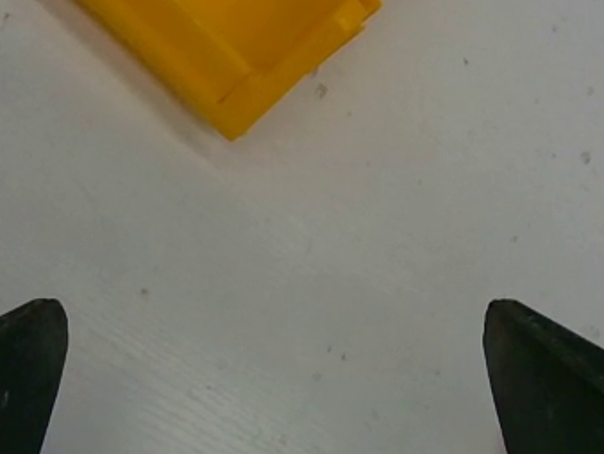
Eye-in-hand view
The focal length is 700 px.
Give me the range from the camera to the point at <526, 333>.
The camera is 123mm from the point at <526, 333>.
Depth of the point at <190, 31> from the viewer?
It's 269mm away.
I need to know if the point at <133, 67> is closer than 400mm to the camera. Answer yes or no.
Yes
